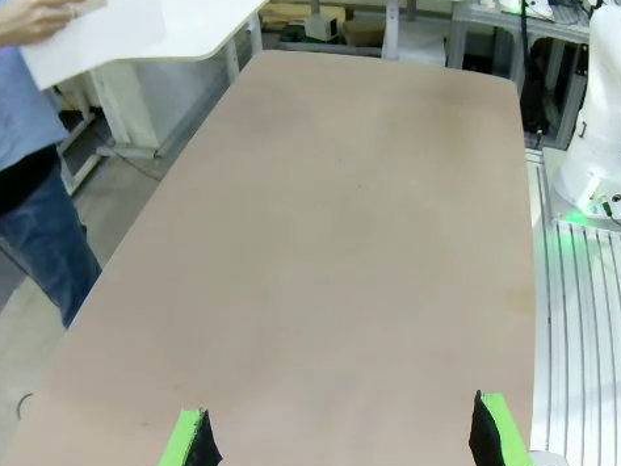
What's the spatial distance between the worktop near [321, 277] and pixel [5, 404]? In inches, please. 57.6 inches or so.
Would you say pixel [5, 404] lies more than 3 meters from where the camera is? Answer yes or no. no
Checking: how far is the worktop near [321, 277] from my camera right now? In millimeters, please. Roughly 622 millimeters.
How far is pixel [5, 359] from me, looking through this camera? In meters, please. I'd say 1.527 meters.
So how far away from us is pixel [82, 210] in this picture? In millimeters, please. About 2072 millimeters.
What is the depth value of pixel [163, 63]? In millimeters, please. That's 2216 millimeters.
